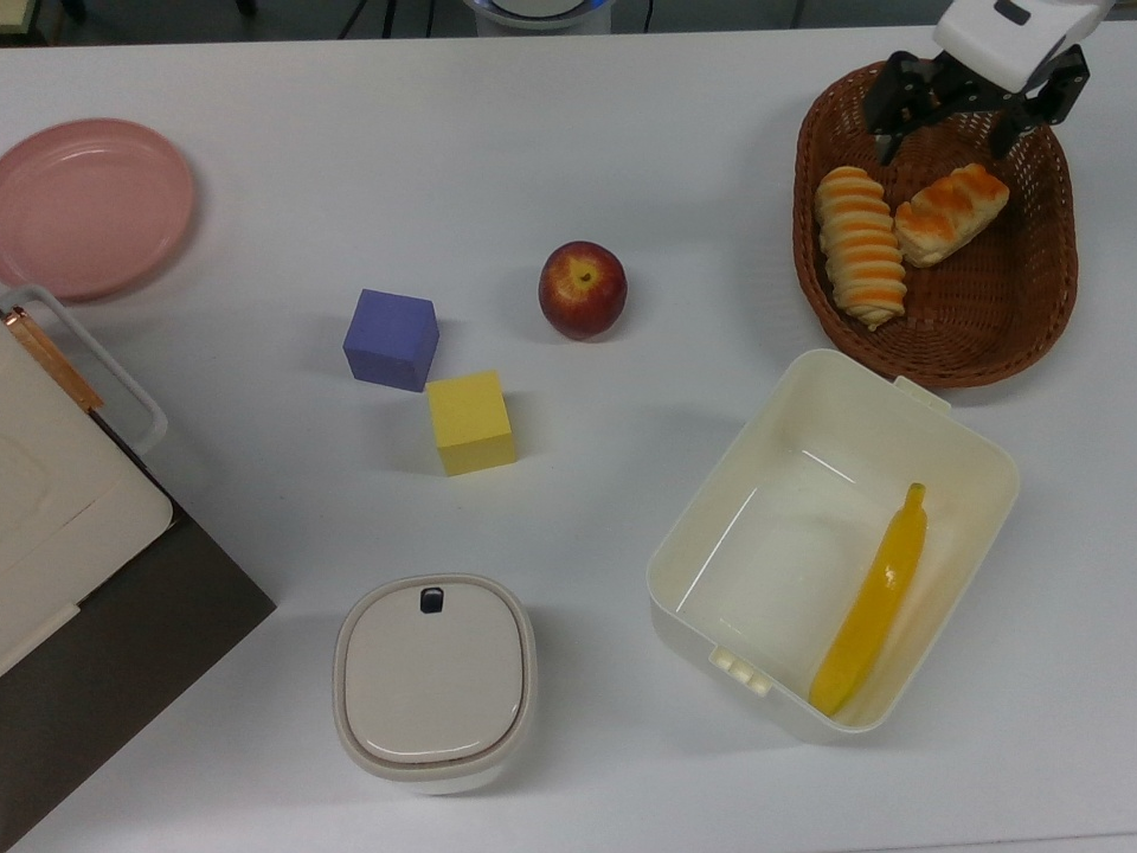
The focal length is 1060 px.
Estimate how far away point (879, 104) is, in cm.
76.5
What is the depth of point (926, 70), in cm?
72.3
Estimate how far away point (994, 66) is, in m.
0.623
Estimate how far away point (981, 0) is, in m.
0.618
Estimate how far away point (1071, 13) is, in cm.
61.3
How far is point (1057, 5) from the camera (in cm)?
61.3
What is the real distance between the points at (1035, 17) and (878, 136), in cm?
18.9
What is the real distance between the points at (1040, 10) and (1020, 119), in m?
0.161
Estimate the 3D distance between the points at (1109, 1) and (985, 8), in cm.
7.9
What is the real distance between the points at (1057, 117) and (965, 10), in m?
0.200
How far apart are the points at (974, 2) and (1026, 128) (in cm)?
19.4
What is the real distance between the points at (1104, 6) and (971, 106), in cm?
12.1
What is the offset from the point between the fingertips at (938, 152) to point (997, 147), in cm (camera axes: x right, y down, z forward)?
4.4, -0.2, -0.6
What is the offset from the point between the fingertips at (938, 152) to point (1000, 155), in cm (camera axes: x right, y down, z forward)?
4.6, 0.4, -0.5
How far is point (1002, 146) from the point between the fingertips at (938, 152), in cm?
4.7
